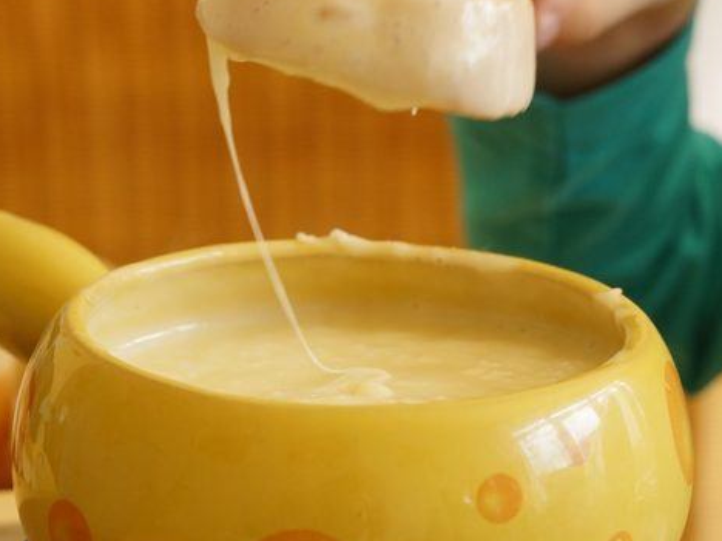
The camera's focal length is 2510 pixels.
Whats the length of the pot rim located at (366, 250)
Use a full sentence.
Lengthwise, the pot rim located at (366, 250) comes in at around 17.4 centimeters.
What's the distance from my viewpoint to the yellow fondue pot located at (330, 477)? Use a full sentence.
From the viewpoint of this photo, the yellow fondue pot located at (330, 477) is 65.6 centimeters away.
